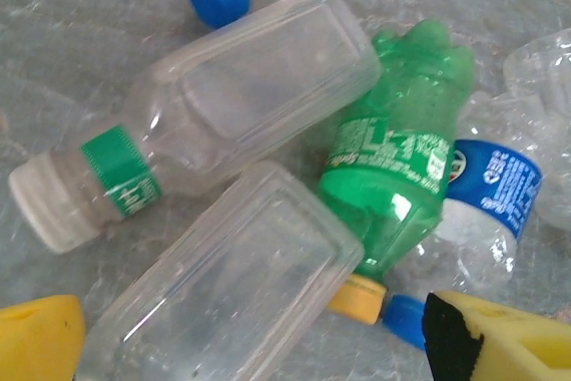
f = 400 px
**Question:** Taking min over x of the image's centre point and the white cap @ <40, 192>, which would be picked, the centre or the object?
(1) the object (2) the centre
**Answer:** (1)

**Question:** For a vector drawn from the white cap @ <40, 192> to the green plastic bottle @ <385, 178> in image coordinates, does its horizontal component point right or left?
(1) left (2) right
**Answer:** (2)

